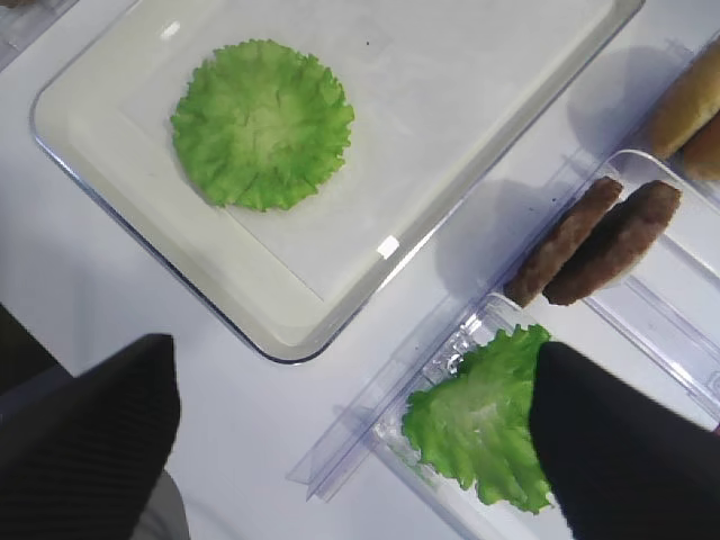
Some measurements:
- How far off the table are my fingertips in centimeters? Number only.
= 24.0
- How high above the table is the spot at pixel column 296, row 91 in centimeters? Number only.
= 2.2
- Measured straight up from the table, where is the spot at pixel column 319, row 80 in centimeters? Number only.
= 2.5
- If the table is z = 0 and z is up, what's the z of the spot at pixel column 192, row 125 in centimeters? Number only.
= 2.2
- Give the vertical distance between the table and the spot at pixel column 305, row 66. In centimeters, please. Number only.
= 2.5
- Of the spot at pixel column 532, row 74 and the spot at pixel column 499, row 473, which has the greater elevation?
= spot at pixel column 499, row 473
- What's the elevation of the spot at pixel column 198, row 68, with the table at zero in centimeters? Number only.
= 2.3
